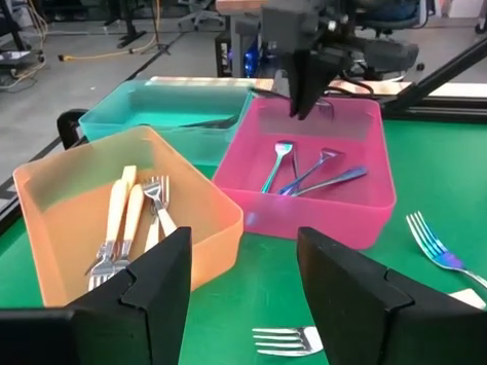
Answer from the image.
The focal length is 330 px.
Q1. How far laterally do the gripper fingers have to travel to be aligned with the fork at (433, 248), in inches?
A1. 8.6 to the right

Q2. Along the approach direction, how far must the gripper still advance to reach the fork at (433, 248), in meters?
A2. 0.205

